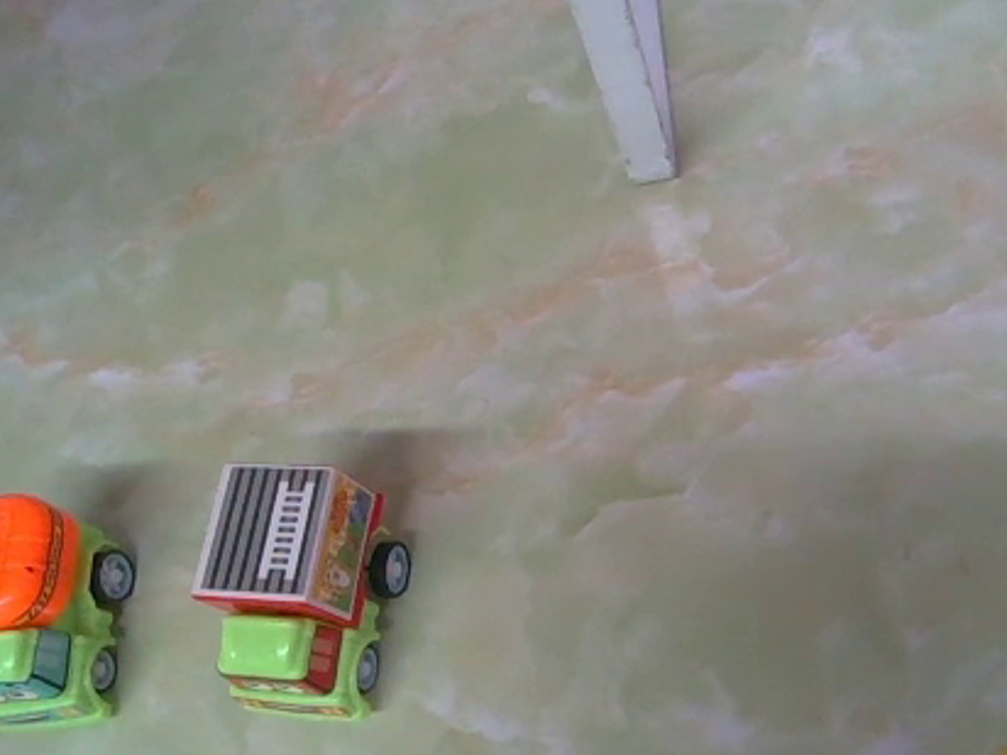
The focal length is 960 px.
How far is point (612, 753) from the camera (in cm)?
19.8
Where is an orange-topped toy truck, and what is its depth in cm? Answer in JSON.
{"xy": [30, 582], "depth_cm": 20.4}
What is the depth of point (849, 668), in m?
0.20
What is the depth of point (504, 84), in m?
0.28
